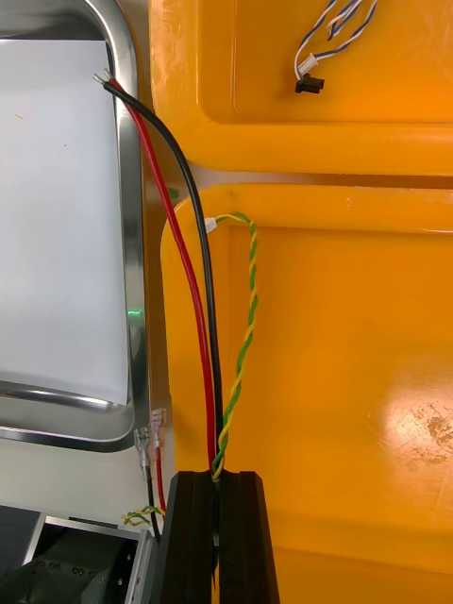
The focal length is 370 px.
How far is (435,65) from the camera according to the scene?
0.163 meters

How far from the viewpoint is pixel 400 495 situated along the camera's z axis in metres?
0.261

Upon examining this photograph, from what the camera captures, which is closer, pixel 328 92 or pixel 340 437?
pixel 328 92

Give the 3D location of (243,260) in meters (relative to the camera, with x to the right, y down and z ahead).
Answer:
(0.014, -0.024, 0.211)

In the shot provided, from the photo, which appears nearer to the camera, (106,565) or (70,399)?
(70,399)

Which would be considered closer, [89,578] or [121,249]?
[121,249]

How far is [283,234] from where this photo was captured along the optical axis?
7.97 inches

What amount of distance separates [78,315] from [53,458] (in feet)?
0.458

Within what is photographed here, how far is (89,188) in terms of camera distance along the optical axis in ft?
0.672

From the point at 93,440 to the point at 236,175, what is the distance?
0.187m

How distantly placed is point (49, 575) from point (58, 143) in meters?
0.579

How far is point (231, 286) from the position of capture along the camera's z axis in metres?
0.219

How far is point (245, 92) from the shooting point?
17.7 centimetres

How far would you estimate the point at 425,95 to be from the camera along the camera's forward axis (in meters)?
0.168

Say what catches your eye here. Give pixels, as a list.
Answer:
- yellow-green cable (250, 319)
- red-black cable (193, 284)

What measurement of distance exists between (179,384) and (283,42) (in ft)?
0.533

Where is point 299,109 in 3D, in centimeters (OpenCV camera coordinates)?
(3.9, -9.2, 17.7)

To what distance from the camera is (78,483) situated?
30.7 centimetres
